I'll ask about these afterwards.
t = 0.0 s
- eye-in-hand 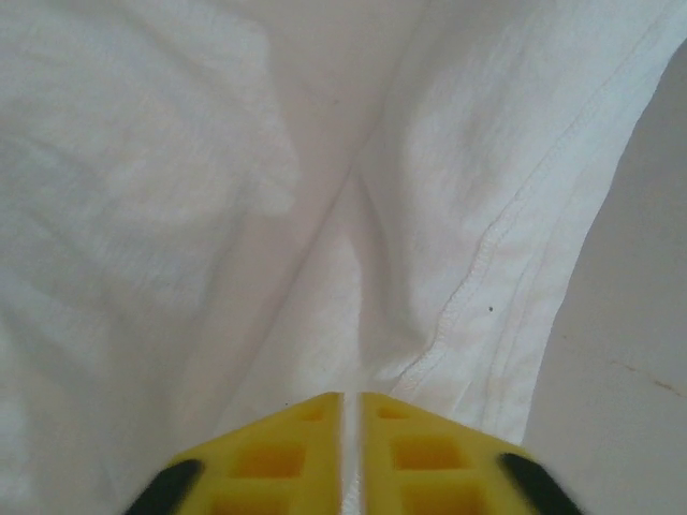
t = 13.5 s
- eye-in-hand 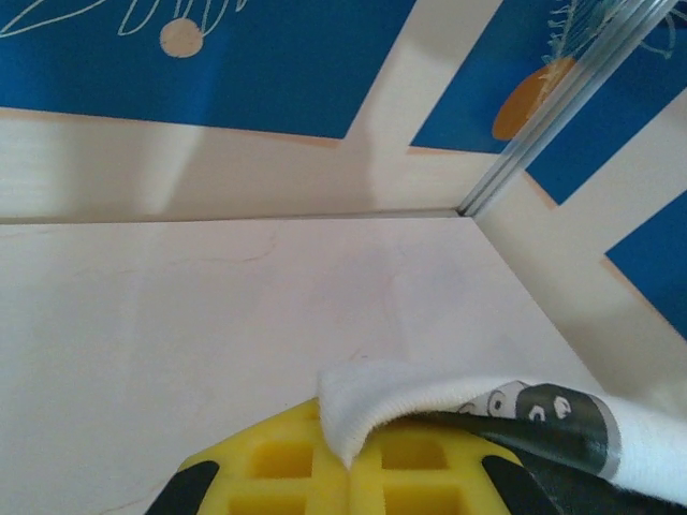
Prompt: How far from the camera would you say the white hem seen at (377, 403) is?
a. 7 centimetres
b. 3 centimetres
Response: a.

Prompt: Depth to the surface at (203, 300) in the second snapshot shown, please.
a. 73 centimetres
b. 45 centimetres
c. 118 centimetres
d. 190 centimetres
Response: b.

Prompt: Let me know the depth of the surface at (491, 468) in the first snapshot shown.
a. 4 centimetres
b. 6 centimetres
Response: b.

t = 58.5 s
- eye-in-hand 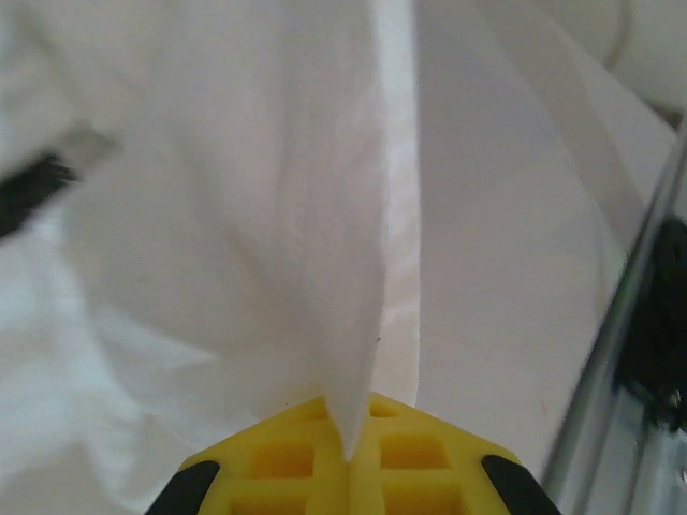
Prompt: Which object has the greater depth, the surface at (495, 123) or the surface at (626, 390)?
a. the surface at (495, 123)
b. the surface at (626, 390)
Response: a.

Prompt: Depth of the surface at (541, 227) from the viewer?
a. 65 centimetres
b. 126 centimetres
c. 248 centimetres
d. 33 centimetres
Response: d.

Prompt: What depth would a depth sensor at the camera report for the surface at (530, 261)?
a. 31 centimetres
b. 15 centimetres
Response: a.

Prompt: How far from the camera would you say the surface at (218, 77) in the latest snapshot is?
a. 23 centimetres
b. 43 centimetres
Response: a.

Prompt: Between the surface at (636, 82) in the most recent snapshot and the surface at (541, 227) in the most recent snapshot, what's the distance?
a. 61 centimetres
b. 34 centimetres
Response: b.

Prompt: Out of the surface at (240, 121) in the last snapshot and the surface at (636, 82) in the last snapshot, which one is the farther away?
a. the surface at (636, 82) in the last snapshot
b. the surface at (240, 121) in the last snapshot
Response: a.

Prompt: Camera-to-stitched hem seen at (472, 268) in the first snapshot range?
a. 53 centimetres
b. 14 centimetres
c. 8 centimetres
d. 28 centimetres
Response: b.

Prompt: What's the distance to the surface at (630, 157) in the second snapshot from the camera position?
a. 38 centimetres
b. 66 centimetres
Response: b.

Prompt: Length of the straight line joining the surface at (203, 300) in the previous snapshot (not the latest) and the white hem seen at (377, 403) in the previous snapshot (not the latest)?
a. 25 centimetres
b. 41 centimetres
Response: b.

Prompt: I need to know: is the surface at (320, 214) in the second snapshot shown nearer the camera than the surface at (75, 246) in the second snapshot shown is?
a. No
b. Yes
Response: a.

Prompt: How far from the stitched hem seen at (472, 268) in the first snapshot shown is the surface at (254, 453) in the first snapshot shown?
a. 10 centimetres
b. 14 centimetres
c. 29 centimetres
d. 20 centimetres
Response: a.

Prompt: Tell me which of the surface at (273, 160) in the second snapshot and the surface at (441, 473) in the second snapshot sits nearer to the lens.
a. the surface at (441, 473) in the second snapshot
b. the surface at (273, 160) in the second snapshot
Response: a.

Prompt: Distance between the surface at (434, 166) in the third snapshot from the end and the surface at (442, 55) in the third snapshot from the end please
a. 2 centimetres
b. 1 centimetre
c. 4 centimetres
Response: c.

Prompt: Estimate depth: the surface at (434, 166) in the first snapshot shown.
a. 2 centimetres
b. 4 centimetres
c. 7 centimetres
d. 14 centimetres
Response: d.

